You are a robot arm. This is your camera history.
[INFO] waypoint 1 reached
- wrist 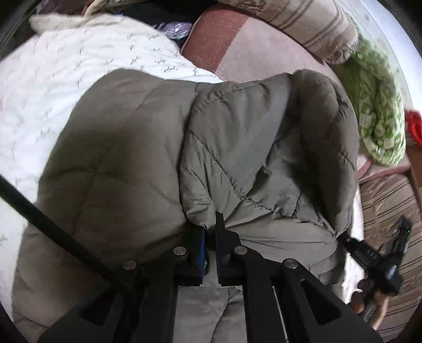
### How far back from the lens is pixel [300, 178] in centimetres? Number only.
12.6

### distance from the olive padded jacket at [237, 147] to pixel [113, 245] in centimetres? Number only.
10.1

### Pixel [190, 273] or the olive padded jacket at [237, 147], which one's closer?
pixel [190, 273]

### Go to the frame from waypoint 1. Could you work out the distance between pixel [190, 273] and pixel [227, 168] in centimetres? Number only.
6.8

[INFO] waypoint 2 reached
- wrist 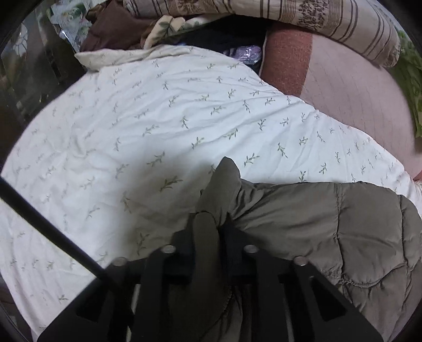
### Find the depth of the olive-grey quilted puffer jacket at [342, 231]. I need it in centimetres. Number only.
15.0

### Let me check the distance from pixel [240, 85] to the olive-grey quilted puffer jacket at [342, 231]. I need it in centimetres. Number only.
30.5

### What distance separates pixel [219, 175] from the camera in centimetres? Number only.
15.1

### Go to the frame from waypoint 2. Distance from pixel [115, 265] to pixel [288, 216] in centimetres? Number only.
15.7

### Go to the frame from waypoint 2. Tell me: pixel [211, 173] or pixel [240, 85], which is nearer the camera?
pixel [211, 173]

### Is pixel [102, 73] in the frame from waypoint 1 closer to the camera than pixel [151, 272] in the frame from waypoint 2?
No

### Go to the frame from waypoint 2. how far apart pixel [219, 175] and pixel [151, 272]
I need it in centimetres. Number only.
10.7

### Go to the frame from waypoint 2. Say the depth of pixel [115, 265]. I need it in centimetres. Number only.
6.4

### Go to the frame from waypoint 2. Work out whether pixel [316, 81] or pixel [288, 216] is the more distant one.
pixel [316, 81]

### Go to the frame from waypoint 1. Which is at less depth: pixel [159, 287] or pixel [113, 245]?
pixel [159, 287]

